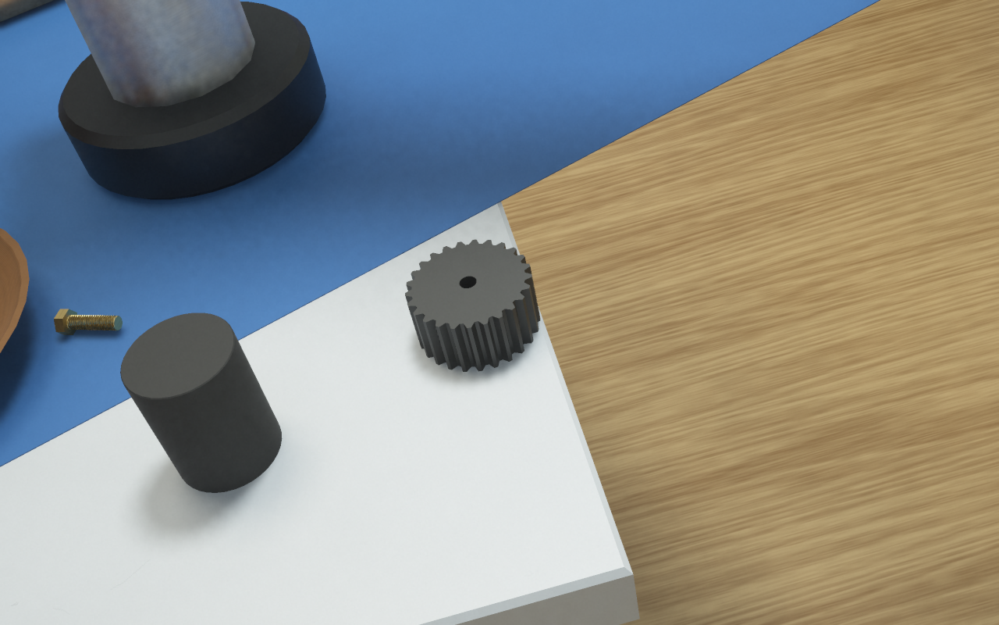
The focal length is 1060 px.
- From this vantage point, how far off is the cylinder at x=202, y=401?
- 0.322 meters
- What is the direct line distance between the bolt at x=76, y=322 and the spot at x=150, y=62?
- 0.116 meters
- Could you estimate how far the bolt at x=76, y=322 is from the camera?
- 0.415 meters
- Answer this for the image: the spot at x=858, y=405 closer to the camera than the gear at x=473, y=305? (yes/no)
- No
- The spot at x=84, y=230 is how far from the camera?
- 0.469 meters
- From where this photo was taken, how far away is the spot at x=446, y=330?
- 0.361 meters
